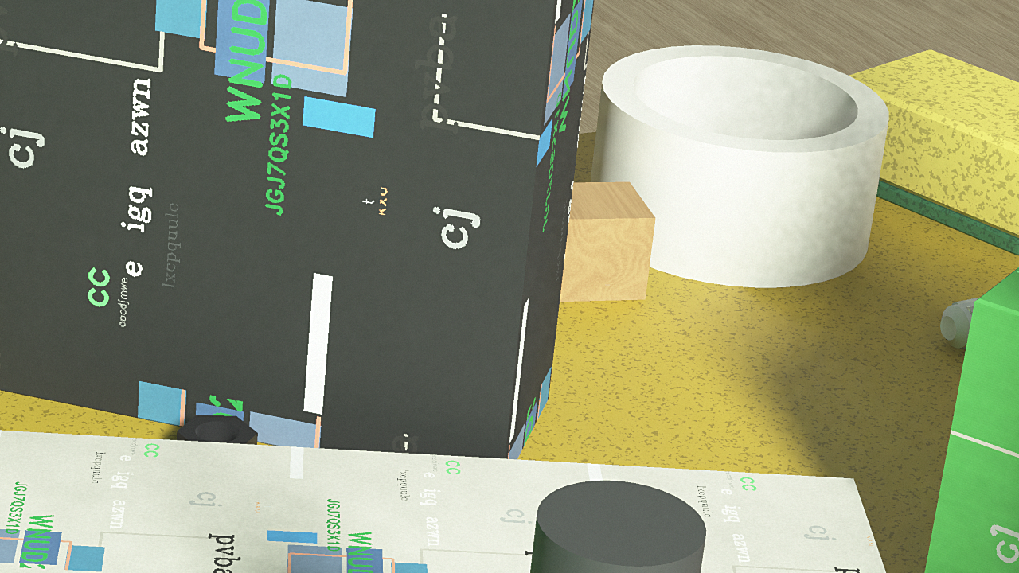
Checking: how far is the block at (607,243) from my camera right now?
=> 88.4 cm
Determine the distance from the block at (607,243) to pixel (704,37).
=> 289.5 cm
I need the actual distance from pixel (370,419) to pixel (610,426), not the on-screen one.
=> 8.0 cm
